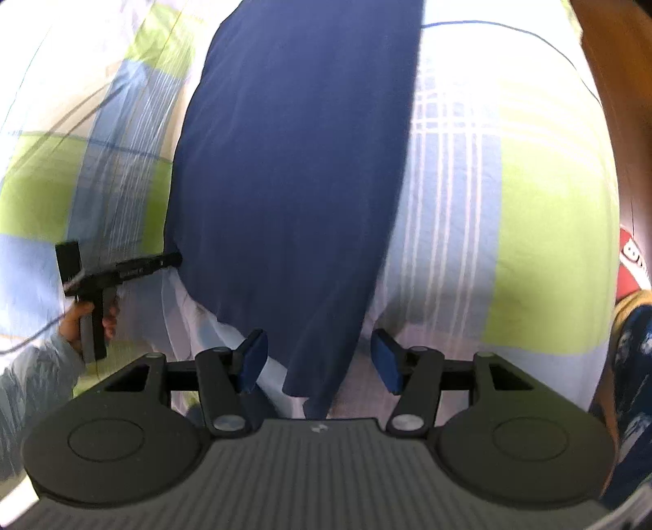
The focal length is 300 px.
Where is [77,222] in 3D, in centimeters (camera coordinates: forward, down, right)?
(36.4, -7.0, -39.3)

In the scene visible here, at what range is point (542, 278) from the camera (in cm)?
9.0

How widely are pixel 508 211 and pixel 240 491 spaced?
0.122 metres

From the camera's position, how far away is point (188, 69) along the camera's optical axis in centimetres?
47.3

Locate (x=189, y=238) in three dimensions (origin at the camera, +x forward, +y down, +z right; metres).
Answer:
(0.351, -0.034, -0.165)

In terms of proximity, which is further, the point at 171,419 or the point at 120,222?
the point at 120,222

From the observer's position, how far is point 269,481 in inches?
1.64

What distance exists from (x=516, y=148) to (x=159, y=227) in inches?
20.52

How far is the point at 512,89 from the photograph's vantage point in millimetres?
94

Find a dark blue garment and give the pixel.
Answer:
[293, 163]

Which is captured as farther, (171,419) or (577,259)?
(577,259)

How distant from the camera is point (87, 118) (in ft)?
1.152

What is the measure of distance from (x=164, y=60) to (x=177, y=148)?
0.228 m

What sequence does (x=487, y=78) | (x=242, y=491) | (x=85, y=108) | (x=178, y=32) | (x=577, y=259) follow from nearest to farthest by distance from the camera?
(x=242, y=491) < (x=577, y=259) < (x=487, y=78) < (x=85, y=108) < (x=178, y=32)

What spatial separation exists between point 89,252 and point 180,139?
241 millimetres

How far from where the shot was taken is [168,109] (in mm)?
458

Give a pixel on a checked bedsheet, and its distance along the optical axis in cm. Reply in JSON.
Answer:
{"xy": [509, 204], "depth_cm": 10.0}

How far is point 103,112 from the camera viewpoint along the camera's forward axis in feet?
1.213

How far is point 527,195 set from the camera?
3.72 inches
